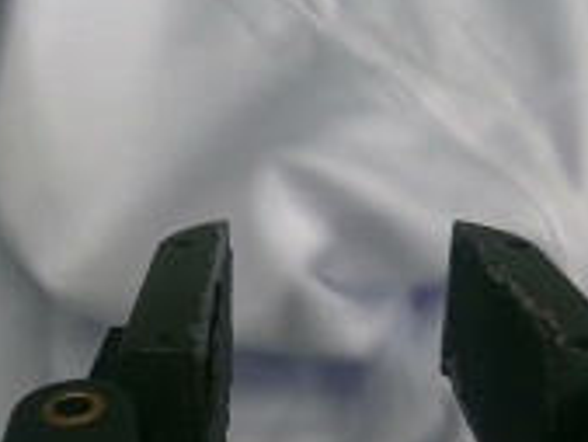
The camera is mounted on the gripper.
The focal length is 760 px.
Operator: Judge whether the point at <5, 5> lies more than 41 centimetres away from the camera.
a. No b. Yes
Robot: a
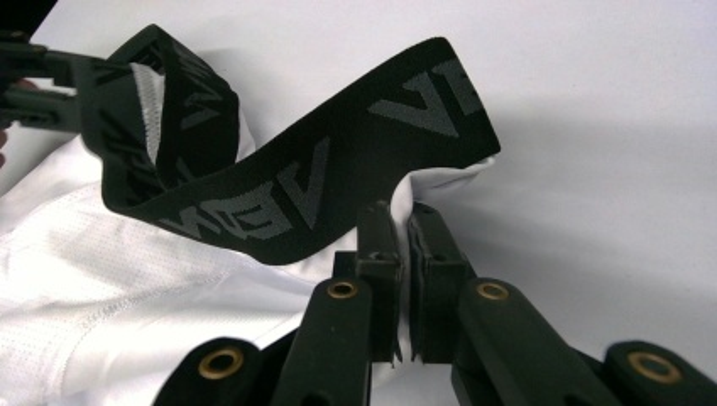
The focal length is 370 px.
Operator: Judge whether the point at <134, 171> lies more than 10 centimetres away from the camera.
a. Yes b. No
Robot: a
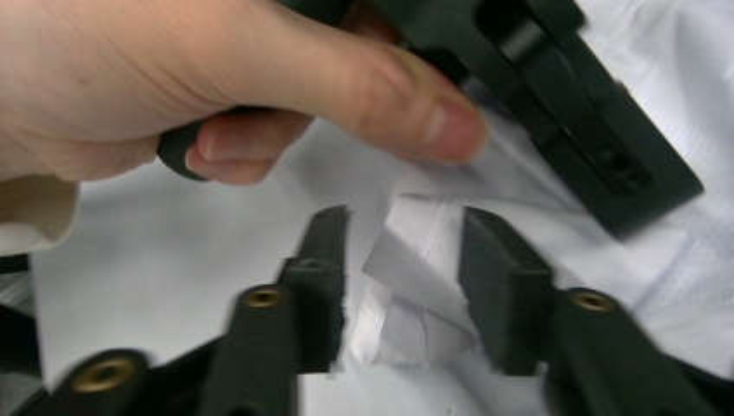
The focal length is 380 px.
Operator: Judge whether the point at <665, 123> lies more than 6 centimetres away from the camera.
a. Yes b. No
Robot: a
